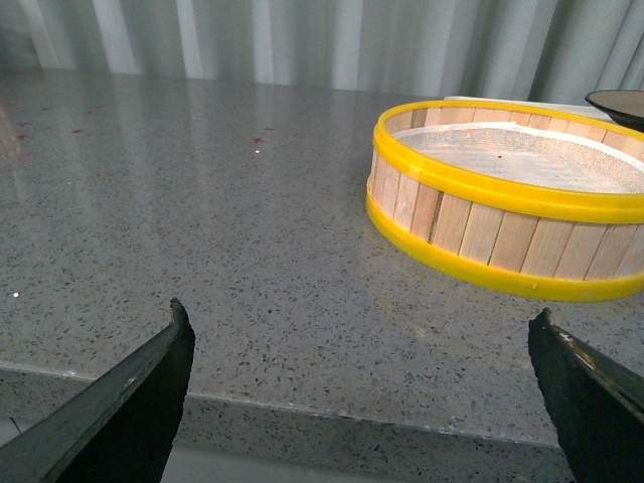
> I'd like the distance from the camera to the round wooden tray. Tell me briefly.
Approximately 22 cm.
